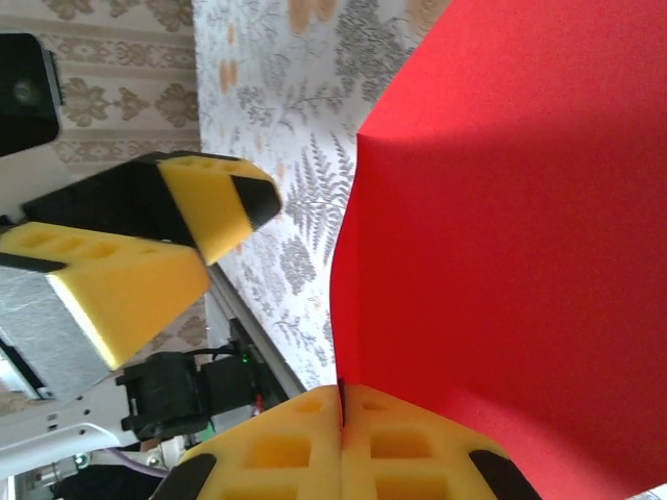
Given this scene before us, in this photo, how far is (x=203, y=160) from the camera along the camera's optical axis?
200 millimetres

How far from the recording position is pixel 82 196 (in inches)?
6.96

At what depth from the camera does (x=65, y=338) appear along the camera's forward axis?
12.0cm

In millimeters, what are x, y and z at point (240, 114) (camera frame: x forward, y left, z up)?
(444, 106, 149)

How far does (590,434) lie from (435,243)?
82 mm

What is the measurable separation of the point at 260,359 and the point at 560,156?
1.415 feet

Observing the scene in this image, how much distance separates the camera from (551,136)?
0.13 metres

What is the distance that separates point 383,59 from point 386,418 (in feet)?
0.65

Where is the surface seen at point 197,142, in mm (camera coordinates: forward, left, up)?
(690, 237, 183)

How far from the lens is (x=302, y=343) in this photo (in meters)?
0.38

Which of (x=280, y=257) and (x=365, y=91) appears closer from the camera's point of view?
(x=365, y=91)

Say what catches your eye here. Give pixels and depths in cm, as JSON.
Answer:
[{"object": "paper", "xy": [500, 261], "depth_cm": 14.4}]

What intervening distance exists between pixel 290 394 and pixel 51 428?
231mm

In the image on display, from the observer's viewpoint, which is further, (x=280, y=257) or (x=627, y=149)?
(x=280, y=257)

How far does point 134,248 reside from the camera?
125 millimetres

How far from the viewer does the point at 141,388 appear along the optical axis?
43.0cm

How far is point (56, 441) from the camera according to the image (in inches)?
15.17

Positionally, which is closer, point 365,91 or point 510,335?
point 510,335
